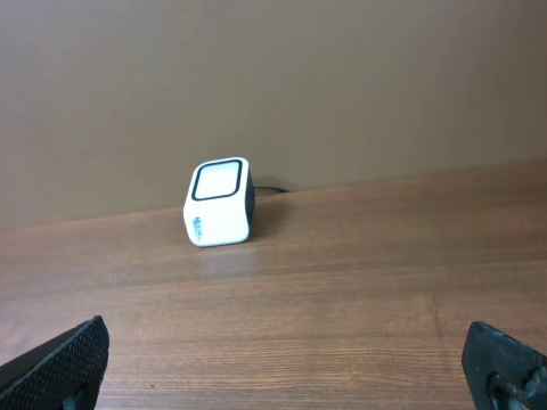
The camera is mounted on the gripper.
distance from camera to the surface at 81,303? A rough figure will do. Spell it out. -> forty-seven centimetres
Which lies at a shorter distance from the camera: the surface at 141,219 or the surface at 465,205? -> the surface at 465,205
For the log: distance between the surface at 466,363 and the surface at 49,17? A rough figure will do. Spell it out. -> sixty-nine centimetres
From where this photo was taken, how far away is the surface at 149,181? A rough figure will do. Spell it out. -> sixty-seven centimetres
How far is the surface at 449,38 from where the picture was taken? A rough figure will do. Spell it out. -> forty-nine centimetres
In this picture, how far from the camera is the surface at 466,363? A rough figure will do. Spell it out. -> nine centimetres
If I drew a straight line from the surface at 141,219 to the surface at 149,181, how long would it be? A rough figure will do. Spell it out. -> seven centimetres
